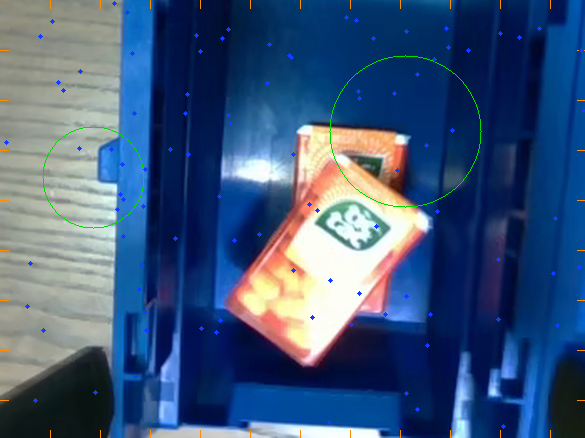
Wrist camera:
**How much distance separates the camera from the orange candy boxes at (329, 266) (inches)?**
~6.1in

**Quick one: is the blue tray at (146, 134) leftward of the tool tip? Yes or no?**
yes

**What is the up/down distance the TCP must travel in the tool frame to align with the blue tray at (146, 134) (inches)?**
up 1.4in

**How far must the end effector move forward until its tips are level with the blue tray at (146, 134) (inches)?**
~1.1in

